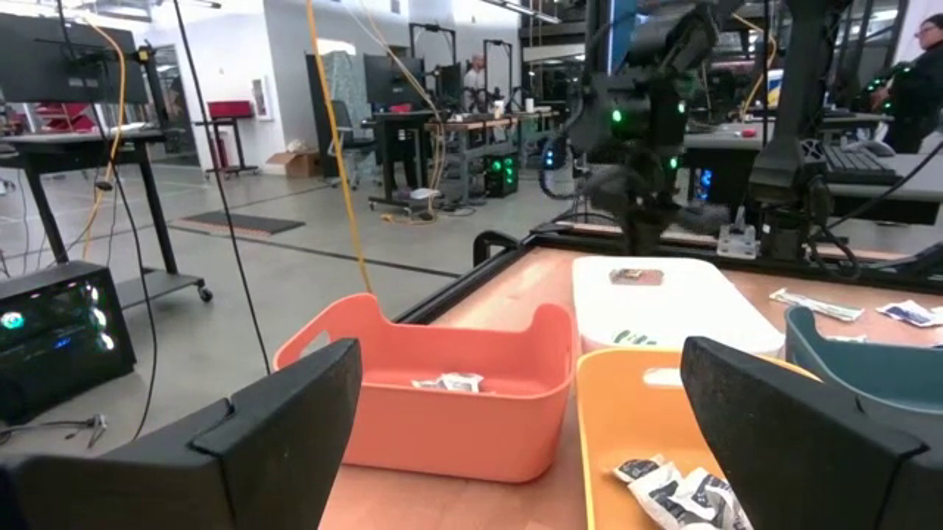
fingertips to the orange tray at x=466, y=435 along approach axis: 0.14 m.
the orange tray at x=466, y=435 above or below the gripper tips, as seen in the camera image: Below.
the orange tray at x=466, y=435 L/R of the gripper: Left.
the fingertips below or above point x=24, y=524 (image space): Above.
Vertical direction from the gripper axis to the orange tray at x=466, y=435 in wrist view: Down.
